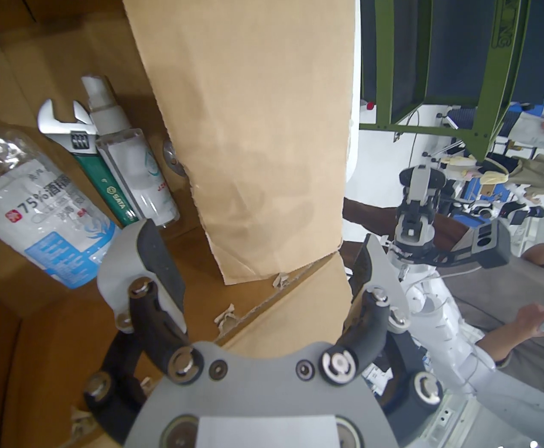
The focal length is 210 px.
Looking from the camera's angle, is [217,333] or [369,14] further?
[369,14]

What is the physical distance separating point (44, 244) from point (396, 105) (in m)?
1.062

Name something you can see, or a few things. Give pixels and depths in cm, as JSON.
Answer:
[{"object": "white spray bottle", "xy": [125, 160], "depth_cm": 16.6}, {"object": "green handle", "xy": [83, 152], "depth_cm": 16.1}, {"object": "brown cardboard box", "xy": [254, 126], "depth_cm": 12.0}, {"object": "white-and-blue label", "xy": [45, 212], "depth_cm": 12.5}]

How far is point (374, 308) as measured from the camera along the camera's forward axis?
0.260 feet

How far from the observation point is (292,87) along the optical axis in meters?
0.118

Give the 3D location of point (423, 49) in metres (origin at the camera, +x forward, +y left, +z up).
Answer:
(0.810, -0.639, 0.736)

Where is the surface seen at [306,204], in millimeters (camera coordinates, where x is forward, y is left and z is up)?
(163, -27, 16)

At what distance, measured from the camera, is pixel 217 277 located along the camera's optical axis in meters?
0.196

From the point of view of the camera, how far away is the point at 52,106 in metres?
0.141

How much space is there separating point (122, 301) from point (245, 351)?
0.355 ft

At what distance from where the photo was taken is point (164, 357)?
0.061 meters

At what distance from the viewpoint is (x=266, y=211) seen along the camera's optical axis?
0.493ft

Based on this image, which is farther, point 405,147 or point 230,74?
point 405,147

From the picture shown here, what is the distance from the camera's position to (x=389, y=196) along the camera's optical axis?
221.4cm

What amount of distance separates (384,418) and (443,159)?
3521 millimetres

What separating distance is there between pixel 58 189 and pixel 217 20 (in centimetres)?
15.4

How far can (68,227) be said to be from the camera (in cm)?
13.7

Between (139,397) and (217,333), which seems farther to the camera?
(217,333)
